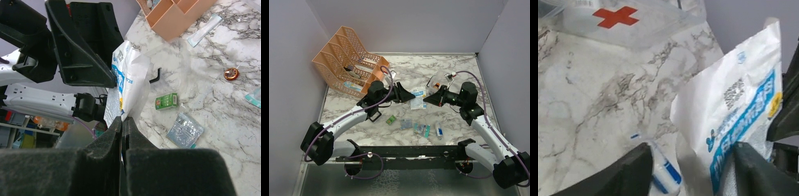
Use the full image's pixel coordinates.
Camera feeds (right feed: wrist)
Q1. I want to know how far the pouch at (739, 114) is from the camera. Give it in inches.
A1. Approx. 5.6in.

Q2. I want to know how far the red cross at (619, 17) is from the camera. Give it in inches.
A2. Approx. 14.9in.

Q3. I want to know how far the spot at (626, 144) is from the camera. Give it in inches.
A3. Approx. 16.3in.

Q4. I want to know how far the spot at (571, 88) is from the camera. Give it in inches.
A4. Approx. 14.9in.

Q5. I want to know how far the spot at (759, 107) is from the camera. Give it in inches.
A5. Approx. 6.1in.

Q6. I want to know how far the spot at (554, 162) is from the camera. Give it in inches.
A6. Approx. 13.2in.

